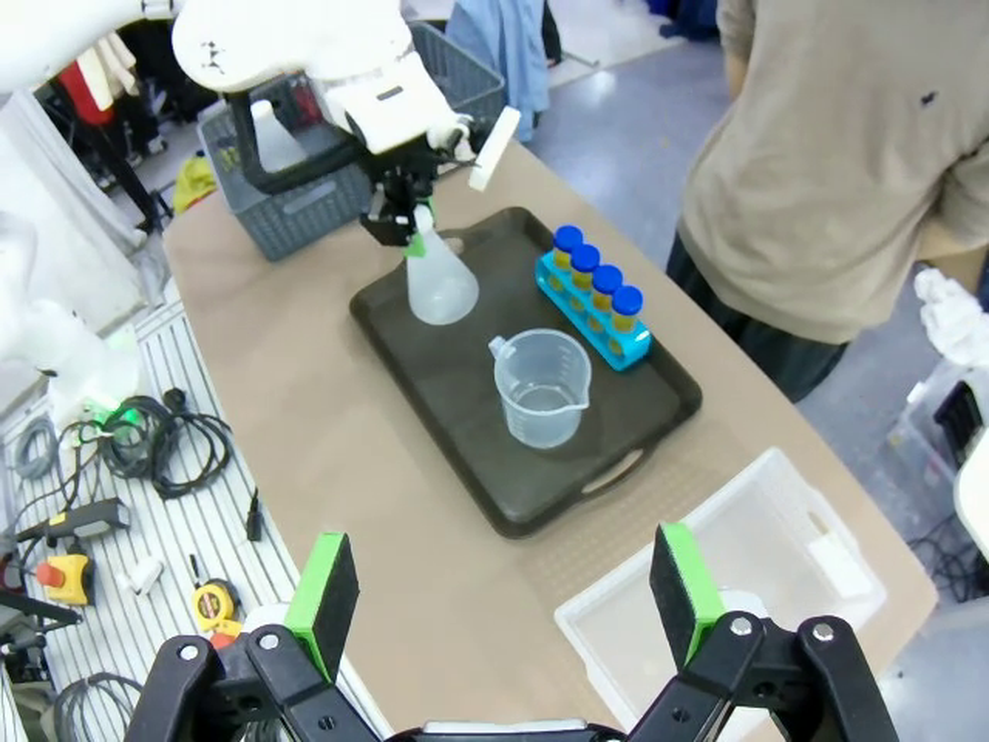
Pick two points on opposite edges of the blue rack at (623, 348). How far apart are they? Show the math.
True size: about 17.7 cm
Opposite edges: (540, 258), (641, 359)
Size in pixels = sqrt((641 - 540)^2 + (359 - 258)^2) = 143 px
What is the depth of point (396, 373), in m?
0.673
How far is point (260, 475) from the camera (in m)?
0.651
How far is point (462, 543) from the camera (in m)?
0.597
